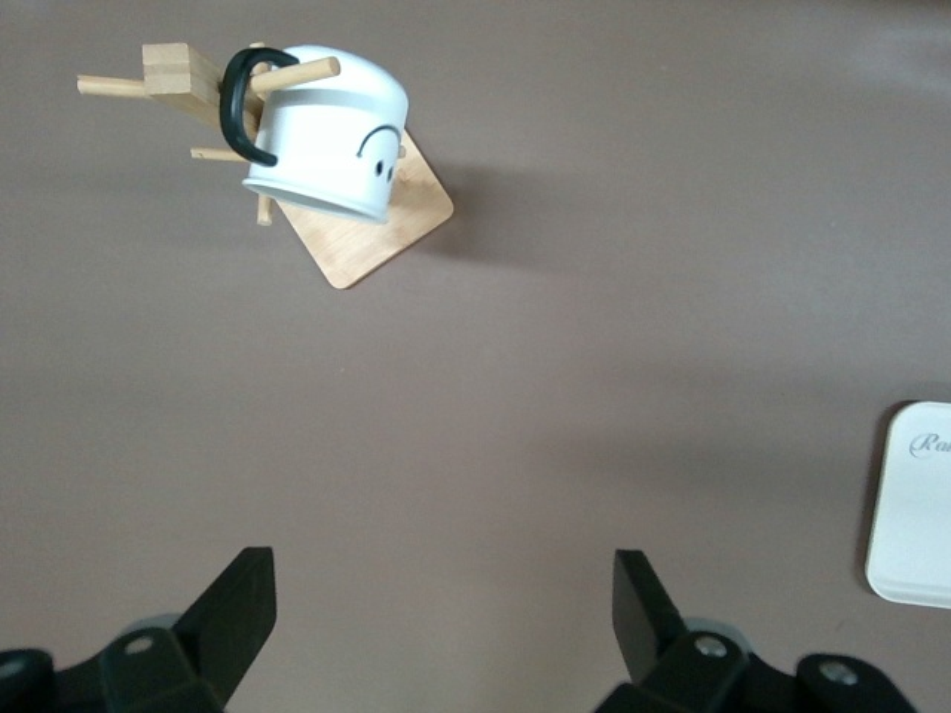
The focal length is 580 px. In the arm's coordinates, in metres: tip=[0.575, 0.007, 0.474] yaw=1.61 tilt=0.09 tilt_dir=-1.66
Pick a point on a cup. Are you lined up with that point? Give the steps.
Cup: at (324, 149)
Spot straight below the gripper: (510, 385)
Error right in the picture ≈ -0.098 m
Error up in the picture ≈ 0.177 m
Picture right, in the arm's axes = (cos(yaw), sin(yaw)) = (cos(1.61), sin(1.61)) = (-0.039, 0.999)
Picture up, in the arm's axes = (-sin(yaw), cos(yaw)) = (-0.999, -0.039)
Move = error right × picture right + error up × picture up = -0.098 × (-0.039, 0.999) + 0.177 × (-0.999, -0.039) = (-0.173, -0.105) m
Goal = tip + move = (0.575, 0.007) + (-0.173, -0.105) = (0.402, -0.098) m
Length of the move = √((-0.173)² + (-0.105)²) = 0.202 m
Lined up (within 0.02 m)? 0.202 ≥ 0.02, so no
